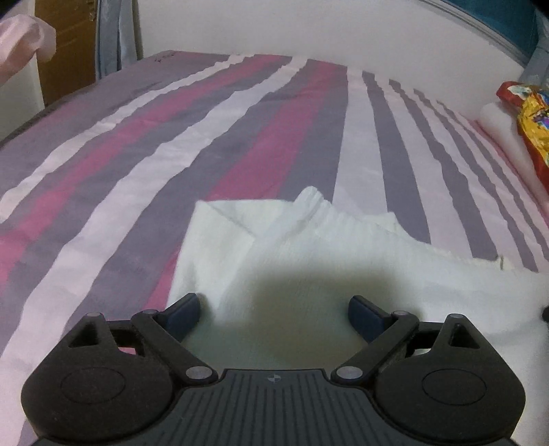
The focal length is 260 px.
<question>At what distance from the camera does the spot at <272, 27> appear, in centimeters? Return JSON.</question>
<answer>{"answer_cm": 72.7}</answer>
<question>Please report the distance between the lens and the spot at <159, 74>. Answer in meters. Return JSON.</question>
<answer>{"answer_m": 0.538}</answer>
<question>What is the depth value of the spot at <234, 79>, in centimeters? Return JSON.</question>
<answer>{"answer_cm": 51.5}</answer>
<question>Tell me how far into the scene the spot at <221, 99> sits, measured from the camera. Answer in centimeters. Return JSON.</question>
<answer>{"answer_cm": 40.0}</answer>
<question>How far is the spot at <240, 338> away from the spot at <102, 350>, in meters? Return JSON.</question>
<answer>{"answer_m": 0.081}</answer>
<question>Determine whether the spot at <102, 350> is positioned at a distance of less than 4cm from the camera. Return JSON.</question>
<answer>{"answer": false}</answer>
